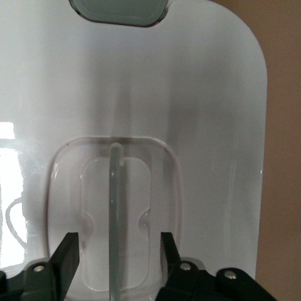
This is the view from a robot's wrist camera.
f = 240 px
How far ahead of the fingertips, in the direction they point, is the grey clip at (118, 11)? approx. 2.6 centimeters
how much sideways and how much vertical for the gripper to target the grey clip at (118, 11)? left: 0.1 centimeters, up: 16.4 centimeters
